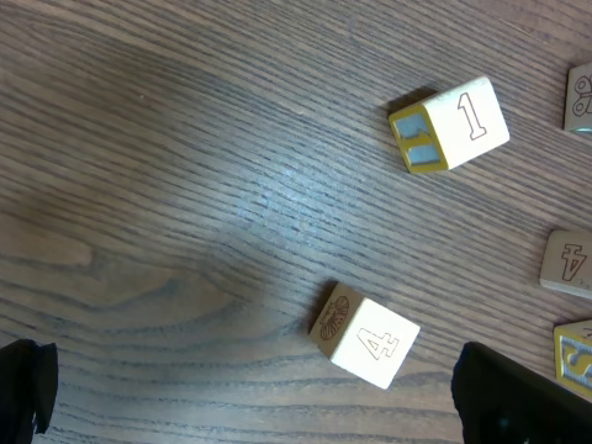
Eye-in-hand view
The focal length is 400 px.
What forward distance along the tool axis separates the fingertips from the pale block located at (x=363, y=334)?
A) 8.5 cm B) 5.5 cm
B)
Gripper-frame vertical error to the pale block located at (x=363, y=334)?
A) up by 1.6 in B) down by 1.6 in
B)
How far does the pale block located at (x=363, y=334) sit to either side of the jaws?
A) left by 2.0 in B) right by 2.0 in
B)
